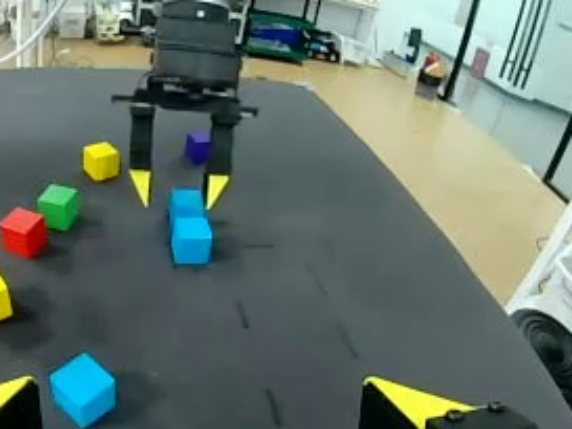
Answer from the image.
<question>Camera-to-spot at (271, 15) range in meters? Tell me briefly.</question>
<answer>Approximately 3.93 m.</answer>
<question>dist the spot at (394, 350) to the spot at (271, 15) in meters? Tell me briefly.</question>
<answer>Estimated: 4.10 m.</answer>
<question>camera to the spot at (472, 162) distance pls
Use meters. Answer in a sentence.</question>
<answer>It's roughly 3.07 m from the lens.</answer>
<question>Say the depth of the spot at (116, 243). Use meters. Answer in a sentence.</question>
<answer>The camera is 0.38 m from the spot at (116, 243).</answer>
